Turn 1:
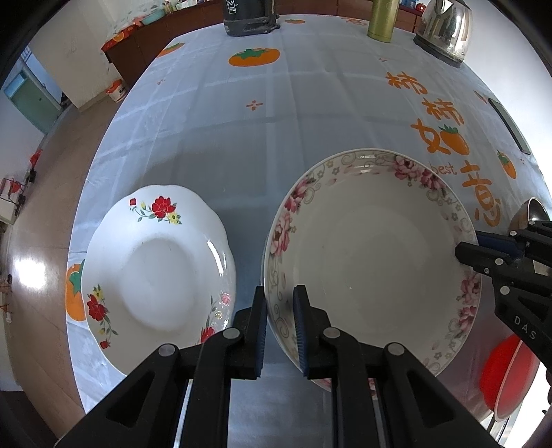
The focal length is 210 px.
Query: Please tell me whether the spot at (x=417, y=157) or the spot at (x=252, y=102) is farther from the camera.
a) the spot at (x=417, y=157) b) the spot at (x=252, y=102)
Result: b
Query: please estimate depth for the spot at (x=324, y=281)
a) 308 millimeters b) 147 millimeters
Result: b
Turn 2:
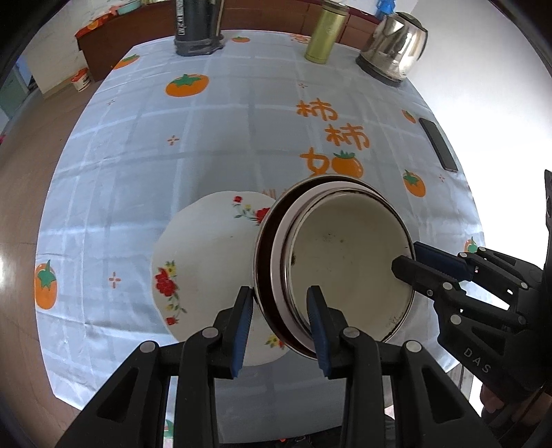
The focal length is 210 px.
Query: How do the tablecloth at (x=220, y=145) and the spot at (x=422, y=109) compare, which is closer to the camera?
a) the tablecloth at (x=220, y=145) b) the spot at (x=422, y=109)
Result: a
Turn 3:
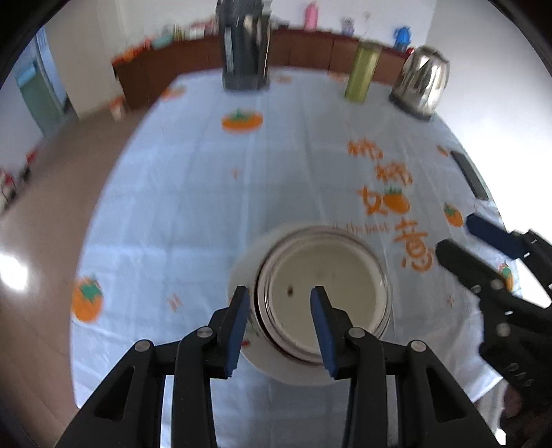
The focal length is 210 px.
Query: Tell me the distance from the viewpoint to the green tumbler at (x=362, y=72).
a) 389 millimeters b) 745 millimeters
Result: a
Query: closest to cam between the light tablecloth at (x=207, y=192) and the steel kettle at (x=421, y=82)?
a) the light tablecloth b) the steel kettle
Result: a
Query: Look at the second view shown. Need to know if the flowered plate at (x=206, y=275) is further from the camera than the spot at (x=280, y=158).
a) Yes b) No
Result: b
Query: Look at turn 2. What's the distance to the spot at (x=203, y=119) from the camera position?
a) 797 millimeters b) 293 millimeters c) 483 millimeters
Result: b
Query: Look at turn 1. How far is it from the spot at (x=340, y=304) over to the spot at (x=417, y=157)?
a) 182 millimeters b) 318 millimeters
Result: a
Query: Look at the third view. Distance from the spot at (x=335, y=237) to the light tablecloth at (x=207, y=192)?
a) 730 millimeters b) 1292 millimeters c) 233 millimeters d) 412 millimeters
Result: c
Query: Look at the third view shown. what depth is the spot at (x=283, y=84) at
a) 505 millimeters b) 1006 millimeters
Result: a
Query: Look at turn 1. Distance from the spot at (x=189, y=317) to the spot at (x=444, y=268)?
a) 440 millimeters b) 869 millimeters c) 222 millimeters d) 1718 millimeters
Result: c
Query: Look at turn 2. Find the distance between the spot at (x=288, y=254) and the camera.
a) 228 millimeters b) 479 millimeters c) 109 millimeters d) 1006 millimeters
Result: c
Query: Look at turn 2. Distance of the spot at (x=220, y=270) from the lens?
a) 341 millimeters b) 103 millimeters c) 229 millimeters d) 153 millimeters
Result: c
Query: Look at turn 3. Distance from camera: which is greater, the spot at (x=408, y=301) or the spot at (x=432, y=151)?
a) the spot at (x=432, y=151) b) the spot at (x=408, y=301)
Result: a
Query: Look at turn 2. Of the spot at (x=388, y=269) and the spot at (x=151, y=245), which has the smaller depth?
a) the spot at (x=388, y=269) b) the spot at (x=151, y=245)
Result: a
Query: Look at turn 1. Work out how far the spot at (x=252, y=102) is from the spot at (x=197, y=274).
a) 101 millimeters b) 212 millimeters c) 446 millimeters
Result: b
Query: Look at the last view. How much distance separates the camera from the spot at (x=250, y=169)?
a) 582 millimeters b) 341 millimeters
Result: b
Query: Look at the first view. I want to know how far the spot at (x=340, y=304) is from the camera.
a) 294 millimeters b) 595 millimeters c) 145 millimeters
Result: c
